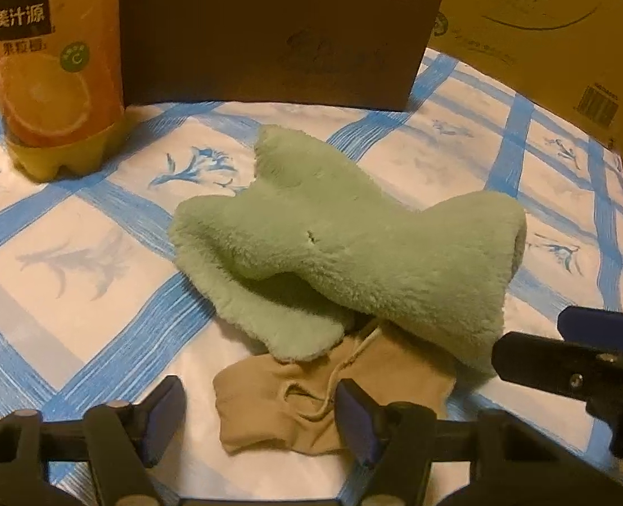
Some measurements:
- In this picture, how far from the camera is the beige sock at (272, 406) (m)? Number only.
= 0.146
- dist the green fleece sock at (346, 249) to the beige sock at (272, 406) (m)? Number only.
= 0.065
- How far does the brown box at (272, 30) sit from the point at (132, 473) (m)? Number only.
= 0.300
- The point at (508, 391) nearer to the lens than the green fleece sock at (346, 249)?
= No.
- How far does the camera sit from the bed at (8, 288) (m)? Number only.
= 0.168
